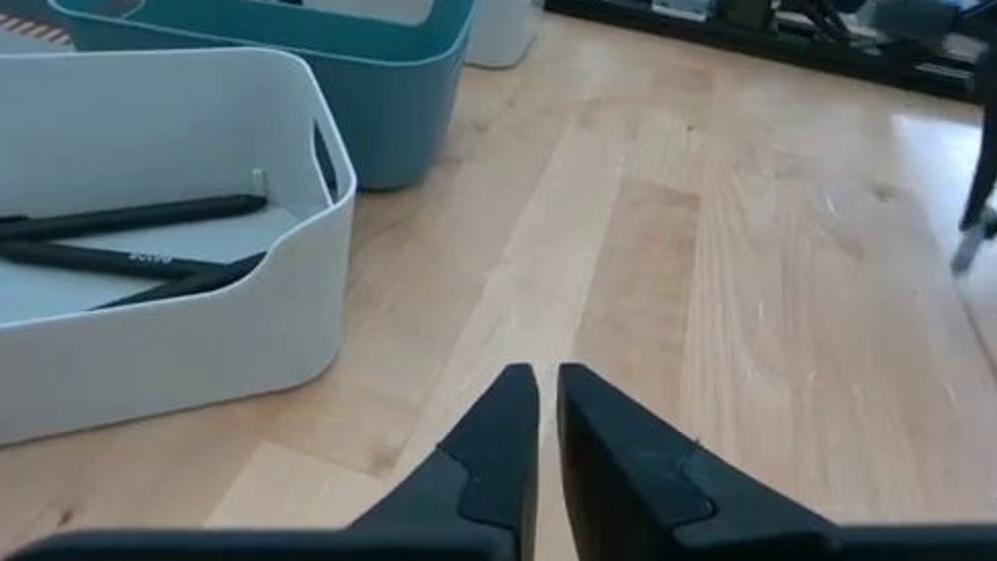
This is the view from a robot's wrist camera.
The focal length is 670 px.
[INFO] the pale grey-white plastic bin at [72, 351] L/R of the gripper: left
[INFO] the pale grey-white plastic bin approach depth from fingertips (centimetres): 7.9
